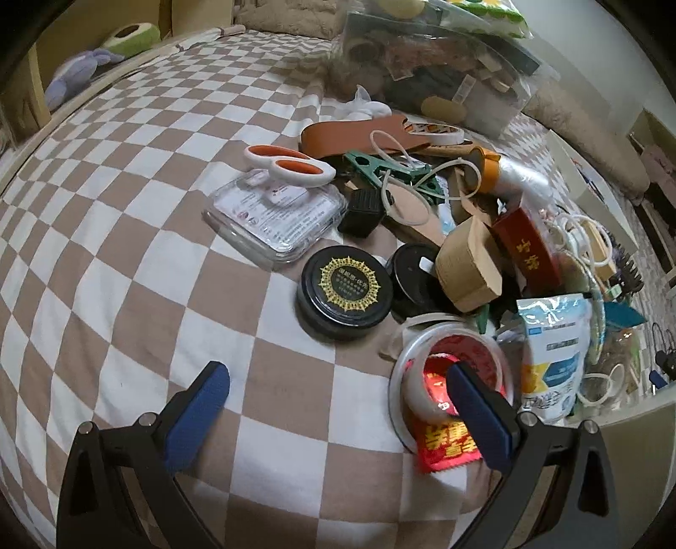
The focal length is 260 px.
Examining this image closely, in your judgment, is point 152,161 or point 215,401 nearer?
point 215,401

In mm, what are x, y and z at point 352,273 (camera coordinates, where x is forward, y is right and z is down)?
(132, 9, -8)

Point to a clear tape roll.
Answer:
(416, 397)

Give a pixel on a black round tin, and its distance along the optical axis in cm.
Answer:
[344,292], 12.5 cm

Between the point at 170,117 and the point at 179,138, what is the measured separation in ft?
0.197

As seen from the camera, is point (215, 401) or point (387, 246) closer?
point (215, 401)

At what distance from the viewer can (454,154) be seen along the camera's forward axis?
204 mm

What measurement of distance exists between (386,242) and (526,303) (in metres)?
0.100

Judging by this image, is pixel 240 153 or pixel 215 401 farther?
pixel 240 153

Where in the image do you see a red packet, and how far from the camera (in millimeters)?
[448, 448], 103 millimeters

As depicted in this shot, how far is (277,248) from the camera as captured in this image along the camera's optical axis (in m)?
0.137

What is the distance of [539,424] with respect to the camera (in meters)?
0.056

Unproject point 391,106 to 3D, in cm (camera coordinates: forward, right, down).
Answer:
(31.9, 8.5, -28.1)

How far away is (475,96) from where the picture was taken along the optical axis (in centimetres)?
28.3

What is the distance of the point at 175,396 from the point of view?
0.077 meters

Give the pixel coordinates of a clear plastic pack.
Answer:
[275, 216]

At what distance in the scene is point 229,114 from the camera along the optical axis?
0.706ft

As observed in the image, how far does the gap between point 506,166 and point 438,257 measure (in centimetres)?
12.2

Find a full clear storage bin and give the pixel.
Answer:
[444,72]

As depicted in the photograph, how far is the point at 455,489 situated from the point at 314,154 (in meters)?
0.245

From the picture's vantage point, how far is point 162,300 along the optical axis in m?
0.113

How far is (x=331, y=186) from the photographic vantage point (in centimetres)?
17.1
